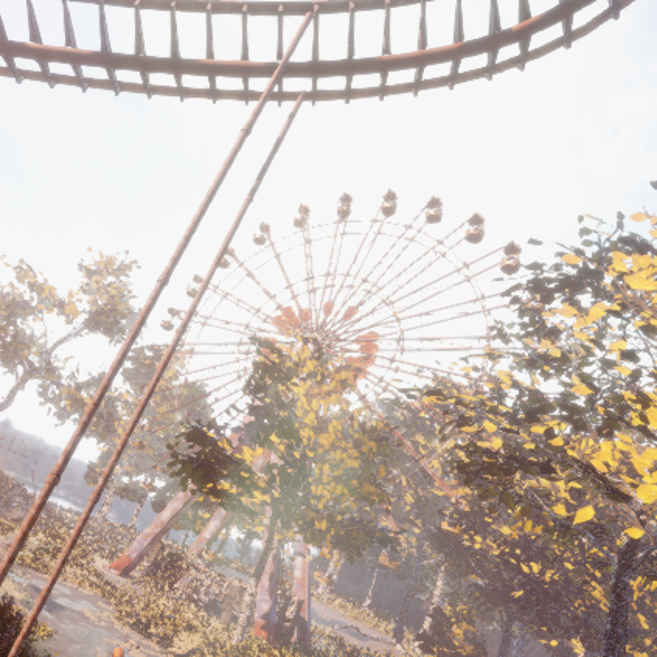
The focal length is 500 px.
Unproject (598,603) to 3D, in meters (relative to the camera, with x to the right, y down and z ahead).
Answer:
(24.25, 25.41, 46.95)

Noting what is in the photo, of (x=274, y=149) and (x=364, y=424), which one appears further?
(x=364, y=424)

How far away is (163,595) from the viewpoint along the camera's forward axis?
36550mm

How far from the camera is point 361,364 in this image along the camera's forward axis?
48857mm

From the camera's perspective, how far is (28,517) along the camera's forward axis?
270 inches

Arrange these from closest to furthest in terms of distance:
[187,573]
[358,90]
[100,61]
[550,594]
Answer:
[100,61]
[358,90]
[187,573]
[550,594]

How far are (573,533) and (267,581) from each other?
21037 millimetres

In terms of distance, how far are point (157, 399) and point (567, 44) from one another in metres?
72.6

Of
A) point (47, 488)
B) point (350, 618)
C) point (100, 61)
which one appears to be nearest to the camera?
point (47, 488)

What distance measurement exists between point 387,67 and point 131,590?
37.4 m

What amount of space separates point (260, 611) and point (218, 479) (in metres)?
14.6

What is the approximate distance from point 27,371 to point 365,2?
55.3 meters

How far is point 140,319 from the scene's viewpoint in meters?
8.60

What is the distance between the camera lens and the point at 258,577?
90.1ft

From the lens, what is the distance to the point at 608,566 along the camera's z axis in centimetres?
3018

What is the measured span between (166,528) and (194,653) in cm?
1933

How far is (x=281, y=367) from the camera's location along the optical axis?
3331cm

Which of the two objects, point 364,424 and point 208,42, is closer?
point 208,42

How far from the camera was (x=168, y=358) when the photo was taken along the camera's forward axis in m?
10.6

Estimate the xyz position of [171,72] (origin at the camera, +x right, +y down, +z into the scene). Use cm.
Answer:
(-412, -648, 1296)

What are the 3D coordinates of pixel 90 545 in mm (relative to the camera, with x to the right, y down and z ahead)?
(-23693, 21654, 44711)

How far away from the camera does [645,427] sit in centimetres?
1975

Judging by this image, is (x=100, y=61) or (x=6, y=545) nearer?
(x=100, y=61)
